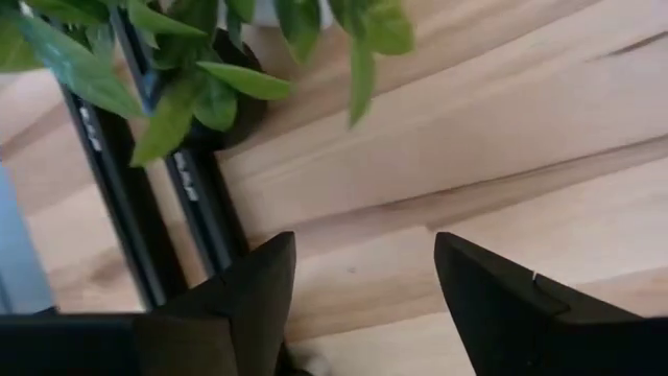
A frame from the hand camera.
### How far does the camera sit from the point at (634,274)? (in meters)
That's 0.143 meters.

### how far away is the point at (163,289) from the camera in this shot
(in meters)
I'd estimate 0.203 meters.

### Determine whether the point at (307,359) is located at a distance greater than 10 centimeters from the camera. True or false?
True.

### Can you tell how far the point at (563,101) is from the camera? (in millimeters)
142 millimeters, roughly.

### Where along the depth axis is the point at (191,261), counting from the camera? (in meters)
Looks like 0.210 meters.

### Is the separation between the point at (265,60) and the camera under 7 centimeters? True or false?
False.

